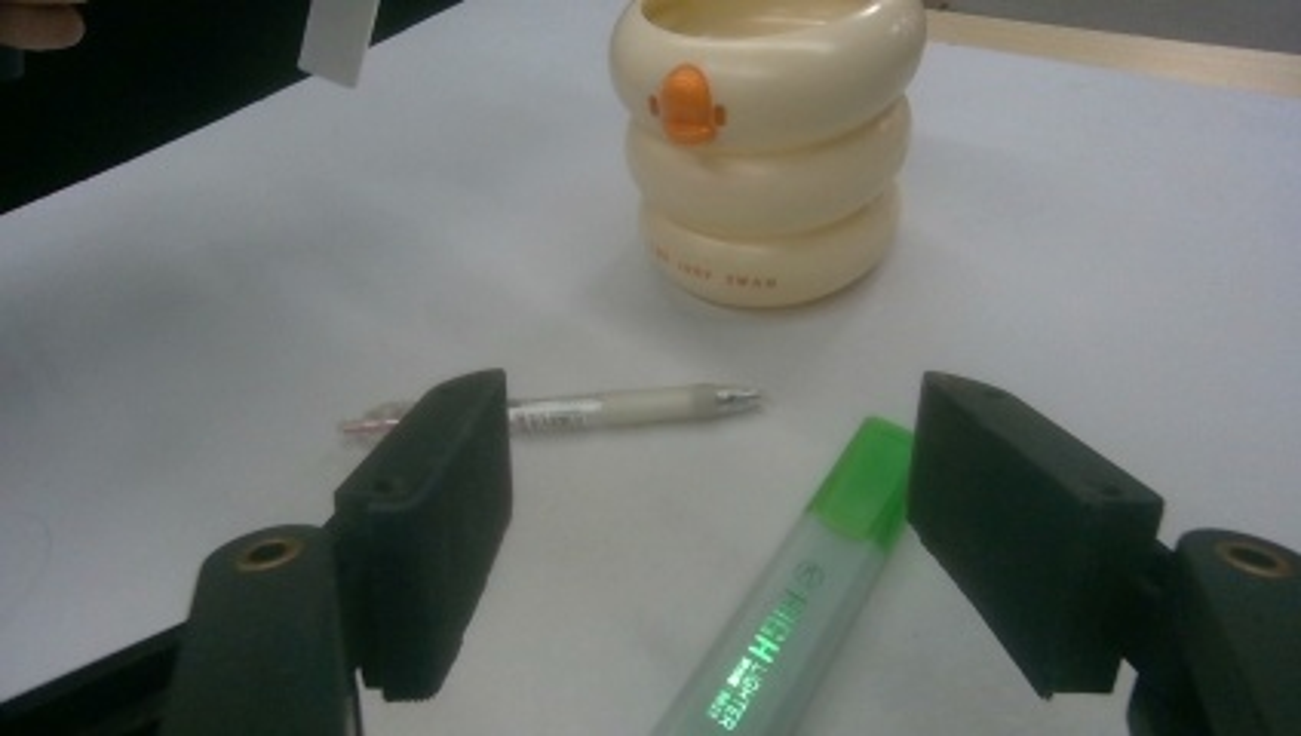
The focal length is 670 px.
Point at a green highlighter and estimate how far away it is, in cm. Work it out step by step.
Position in the image: (790, 614)
Edge pixels: (764, 571), (848, 628)
Size in the image = √((848 - 764)² + (628 - 571)²) = 102 px
Real size ≈ 2.4 cm
Distance = focal length · real size / size in the image = 670 · 2.4 / 102 = 15.8 cm
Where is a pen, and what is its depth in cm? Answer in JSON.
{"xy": [593, 409], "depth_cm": 22.3}
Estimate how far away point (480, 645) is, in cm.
18.2
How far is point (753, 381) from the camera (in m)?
0.233
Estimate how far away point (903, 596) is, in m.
0.175
